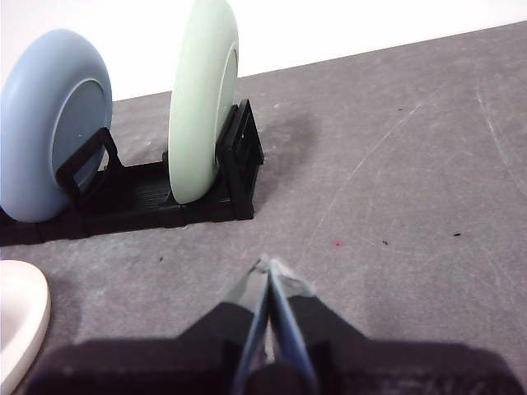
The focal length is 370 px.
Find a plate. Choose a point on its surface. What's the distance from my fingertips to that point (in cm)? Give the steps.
Where the fingertips would meet: pixel (269, 268), depth ≈ 13.4 cm
Plate: pixel (58, 90), depth ≈ 32.0 cm
Forward = object depth - fingertip depth = 32.0 - 13.4 = 18.6 cm
Right of the fingertips ≈ -18.2 cm
Down from the fingertips ≈ -11.7 cm
Distance = √(forward² + right² + down²) = √(18.6² + (-18.2)² + (-11.7)²) = 28.5 cm
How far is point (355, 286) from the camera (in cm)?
26.5
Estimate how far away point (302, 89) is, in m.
0.615
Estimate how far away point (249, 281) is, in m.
0.108
